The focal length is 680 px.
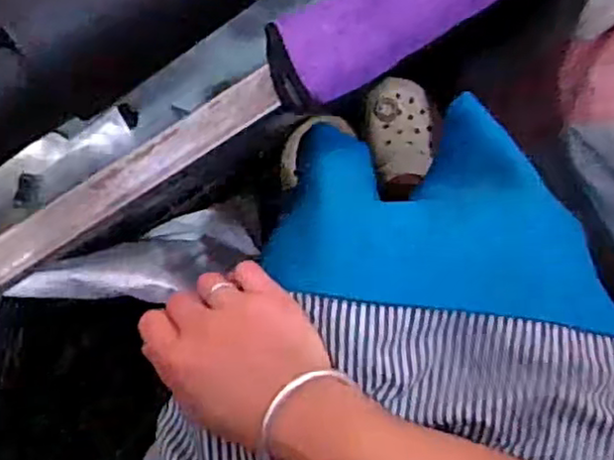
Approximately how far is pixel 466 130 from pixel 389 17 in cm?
10.9

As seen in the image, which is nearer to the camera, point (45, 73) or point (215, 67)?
point (45, 73)

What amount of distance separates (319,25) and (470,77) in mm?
413

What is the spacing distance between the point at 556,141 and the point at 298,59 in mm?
260

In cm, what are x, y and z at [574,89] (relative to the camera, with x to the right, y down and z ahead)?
(23.5, -12.3, 58.4)

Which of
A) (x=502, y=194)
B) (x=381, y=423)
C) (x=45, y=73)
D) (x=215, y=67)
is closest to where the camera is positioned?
(x=381, y=423)

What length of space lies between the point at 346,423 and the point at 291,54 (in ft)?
0.940

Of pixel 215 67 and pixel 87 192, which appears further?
pixel 215 67

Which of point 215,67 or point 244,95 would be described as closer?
point 244,95

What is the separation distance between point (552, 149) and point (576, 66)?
3.22 inches

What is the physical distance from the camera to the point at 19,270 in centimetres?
53.1

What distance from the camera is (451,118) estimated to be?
57.4 centimetres

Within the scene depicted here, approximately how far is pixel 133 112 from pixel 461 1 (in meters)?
0.466

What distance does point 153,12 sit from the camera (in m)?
0.540

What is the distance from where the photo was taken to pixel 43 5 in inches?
20.19

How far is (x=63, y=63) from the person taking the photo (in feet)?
1.775

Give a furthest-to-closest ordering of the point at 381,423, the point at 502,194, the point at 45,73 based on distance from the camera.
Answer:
the point at 45,73
the point at 502,194
the point at 381,423

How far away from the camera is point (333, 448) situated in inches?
15.14

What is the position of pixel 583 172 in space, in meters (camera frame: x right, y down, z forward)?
(0.246, -0.051, 0.586)

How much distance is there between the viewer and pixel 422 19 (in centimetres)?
50.8

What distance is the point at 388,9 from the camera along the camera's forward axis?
0.505 m

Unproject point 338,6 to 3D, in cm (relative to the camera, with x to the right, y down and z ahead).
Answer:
(2.5, -16.6, 51.7)

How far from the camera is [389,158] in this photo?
84.4 centimetres
